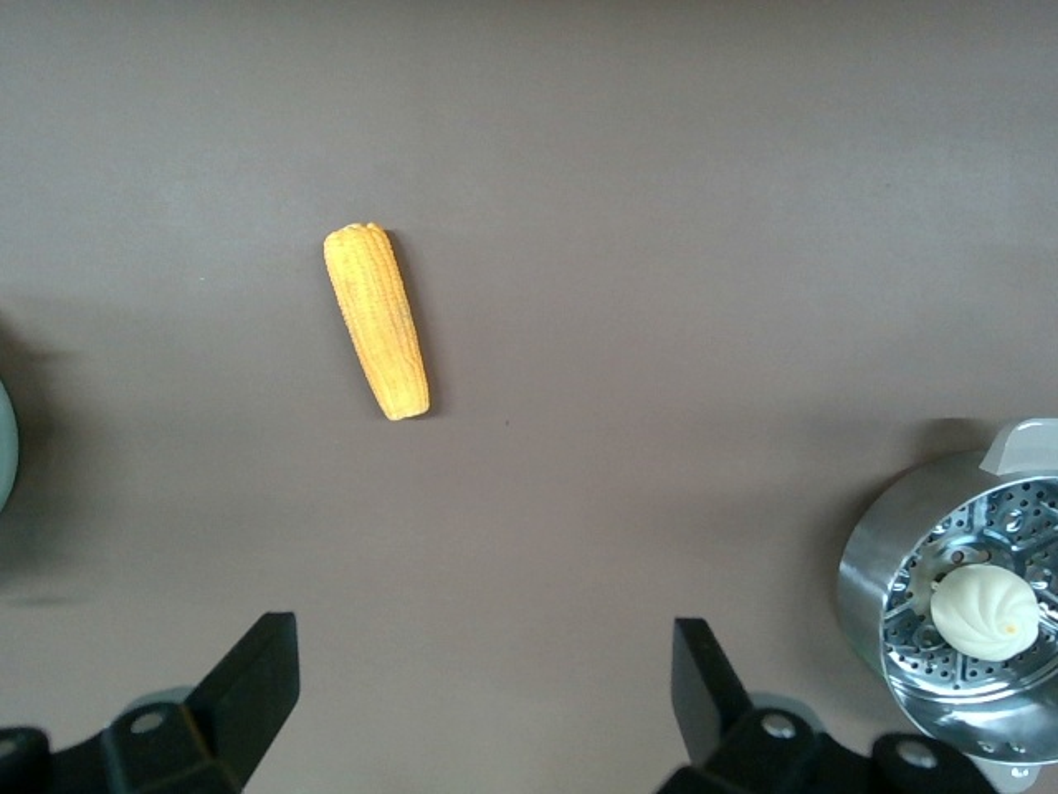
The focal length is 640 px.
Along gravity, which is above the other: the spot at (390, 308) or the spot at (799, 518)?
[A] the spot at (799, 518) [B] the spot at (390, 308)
B
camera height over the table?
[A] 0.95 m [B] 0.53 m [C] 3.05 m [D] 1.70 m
B
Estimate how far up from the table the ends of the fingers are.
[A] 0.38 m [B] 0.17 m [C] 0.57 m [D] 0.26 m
A
